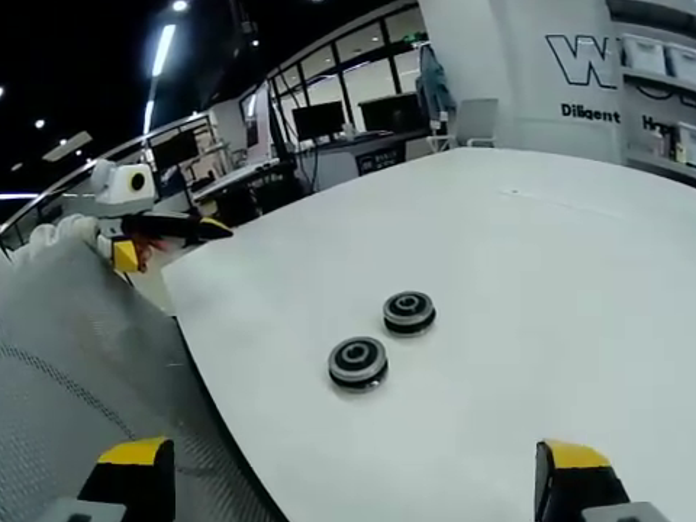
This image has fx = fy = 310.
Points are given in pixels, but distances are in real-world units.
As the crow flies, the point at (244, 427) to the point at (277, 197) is 2853 mm.
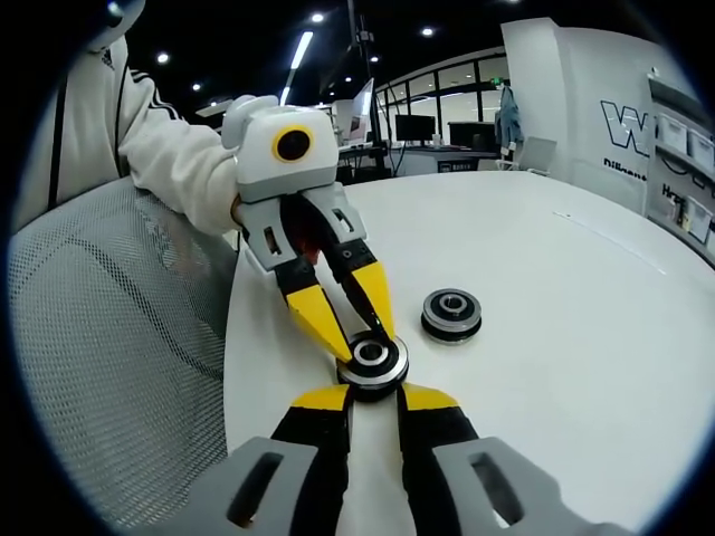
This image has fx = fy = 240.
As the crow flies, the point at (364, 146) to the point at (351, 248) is 672 mm.
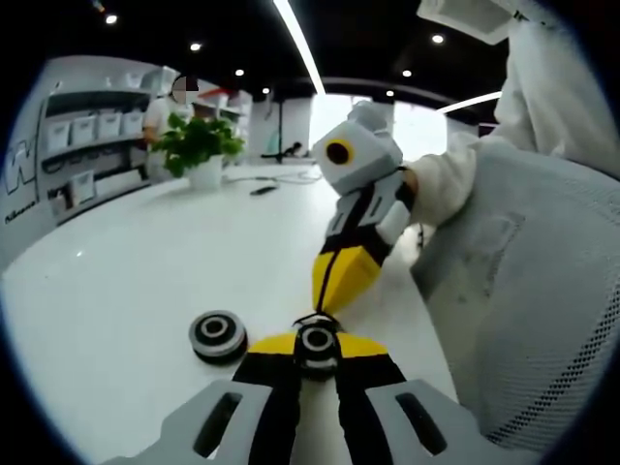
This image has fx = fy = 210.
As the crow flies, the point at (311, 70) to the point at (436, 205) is 4087 mm.
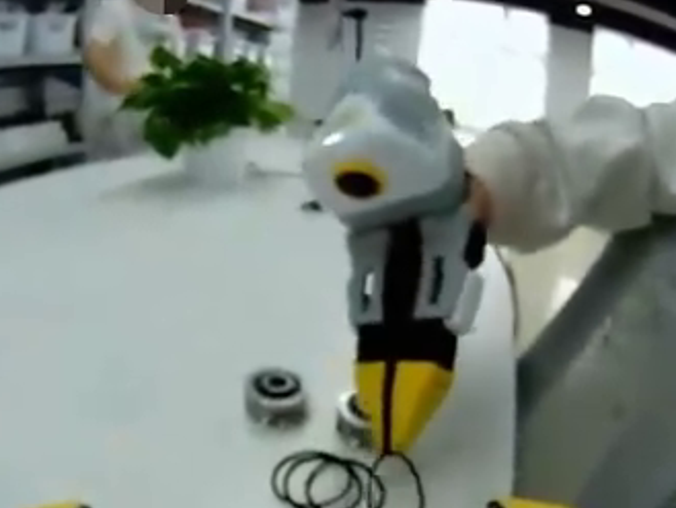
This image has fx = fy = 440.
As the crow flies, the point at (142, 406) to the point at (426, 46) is 5466 mm.
